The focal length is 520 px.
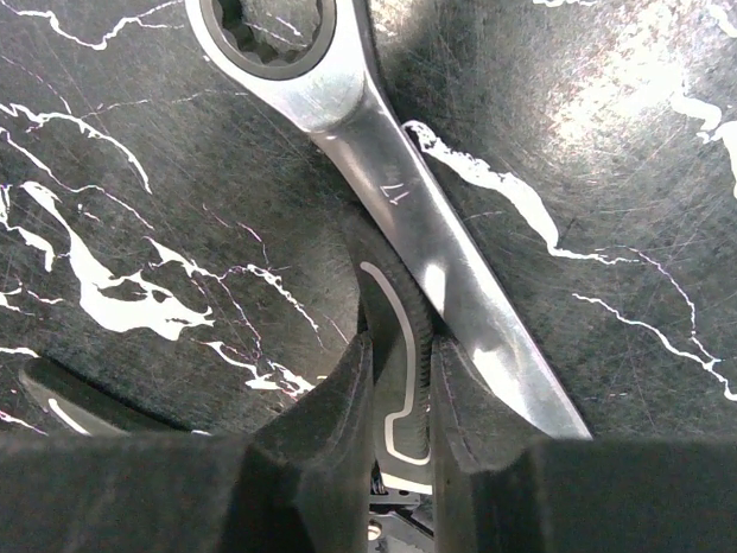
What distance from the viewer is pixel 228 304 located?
0.15m

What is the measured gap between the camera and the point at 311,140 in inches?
4.75

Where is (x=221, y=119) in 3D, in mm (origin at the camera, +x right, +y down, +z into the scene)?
(-34, -36, 122)

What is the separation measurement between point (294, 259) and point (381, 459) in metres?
0.08

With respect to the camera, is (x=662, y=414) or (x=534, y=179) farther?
(x=662, y=414)

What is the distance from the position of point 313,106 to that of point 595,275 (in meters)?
0.08

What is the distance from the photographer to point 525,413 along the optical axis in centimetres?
15.4

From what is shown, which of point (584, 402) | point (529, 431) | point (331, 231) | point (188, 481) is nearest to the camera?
point (188, 481)

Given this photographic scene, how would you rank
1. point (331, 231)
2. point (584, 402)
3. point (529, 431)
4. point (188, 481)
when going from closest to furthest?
point (188, 481)
point (529, 431)
point (331, 231)
point (584, 402)

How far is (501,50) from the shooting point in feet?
0.34

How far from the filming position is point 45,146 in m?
0.13

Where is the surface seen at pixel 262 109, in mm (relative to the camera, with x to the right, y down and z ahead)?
(-24, -38, 119)

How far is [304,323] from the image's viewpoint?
15.2 centimetres

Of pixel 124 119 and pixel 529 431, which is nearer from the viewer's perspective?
pixel 529 431

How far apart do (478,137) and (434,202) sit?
18 millimetres

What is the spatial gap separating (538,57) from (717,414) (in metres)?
0.12

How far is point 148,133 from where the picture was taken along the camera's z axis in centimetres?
12.6

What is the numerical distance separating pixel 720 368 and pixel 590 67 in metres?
0.10

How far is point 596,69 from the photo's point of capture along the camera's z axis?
0.339ft

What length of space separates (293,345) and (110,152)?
0.07 meters

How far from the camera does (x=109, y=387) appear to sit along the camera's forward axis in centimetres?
18.0

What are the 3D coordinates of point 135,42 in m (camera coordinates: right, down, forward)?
(-0.050, -0.051, 0.115)

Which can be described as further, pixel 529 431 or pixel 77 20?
pixel 77 20
